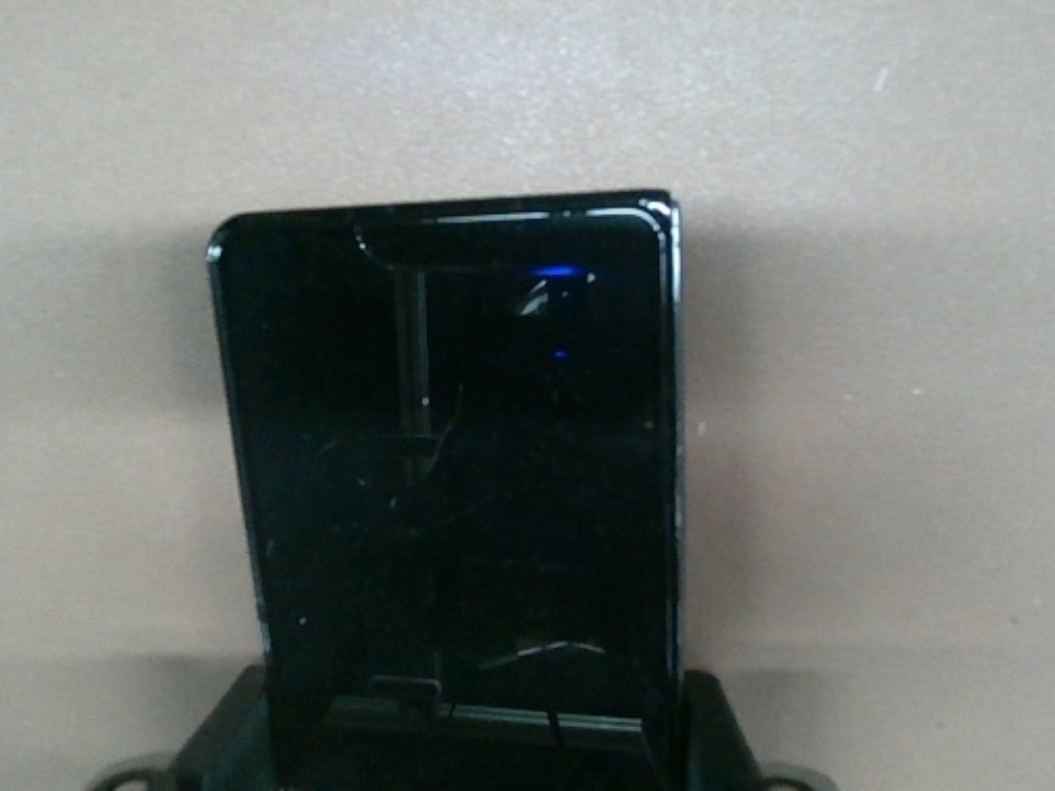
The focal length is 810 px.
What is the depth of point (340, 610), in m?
0.133
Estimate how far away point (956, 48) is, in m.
0.122
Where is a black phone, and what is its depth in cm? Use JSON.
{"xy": [450, 373], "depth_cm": 12.1}
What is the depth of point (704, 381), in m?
0.135
